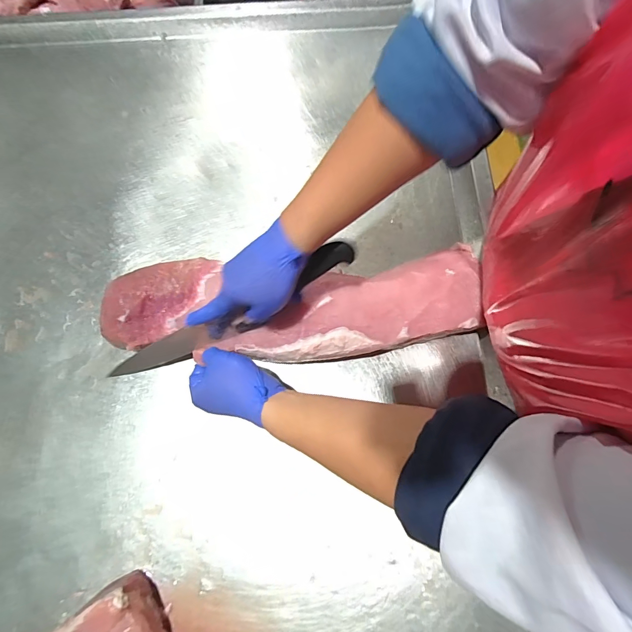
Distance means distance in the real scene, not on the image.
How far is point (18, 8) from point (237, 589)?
142.5 cm

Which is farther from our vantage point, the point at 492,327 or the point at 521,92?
the point at 492,327

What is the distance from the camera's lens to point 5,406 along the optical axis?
0.517 metres

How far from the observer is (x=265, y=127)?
642 millimetres

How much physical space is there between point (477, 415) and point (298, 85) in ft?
2.007

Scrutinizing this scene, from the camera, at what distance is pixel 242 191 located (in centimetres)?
60.2

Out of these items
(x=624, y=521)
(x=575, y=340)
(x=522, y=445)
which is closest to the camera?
(x=624, y=521)

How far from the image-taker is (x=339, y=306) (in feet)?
1.567

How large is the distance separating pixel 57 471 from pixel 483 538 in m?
0.496

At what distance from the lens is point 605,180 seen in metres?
0.236

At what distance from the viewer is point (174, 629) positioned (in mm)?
438

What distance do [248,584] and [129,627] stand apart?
0.406ft

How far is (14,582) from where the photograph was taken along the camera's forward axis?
0.459 meters

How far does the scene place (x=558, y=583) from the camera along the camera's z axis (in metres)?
0.212

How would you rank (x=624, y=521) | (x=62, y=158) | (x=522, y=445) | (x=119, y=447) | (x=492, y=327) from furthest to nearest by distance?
(x=62, y=158) → (x=119, y=447) → (x=492, y=327) → (x=522, y=445) → (x=624, y=521)

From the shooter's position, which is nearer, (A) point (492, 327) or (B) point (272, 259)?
(B) point (272, 259)

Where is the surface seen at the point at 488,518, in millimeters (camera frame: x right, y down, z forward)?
(109, 128, 248)

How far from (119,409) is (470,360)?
1.512 ft

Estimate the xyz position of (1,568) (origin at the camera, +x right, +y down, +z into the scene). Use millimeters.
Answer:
(-372, 298, 461)

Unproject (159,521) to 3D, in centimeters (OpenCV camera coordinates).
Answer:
(-18.8, 24.7, 47.1)

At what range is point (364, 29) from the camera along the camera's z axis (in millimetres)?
686

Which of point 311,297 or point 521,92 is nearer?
point 521,92

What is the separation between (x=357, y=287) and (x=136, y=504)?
37.8cm
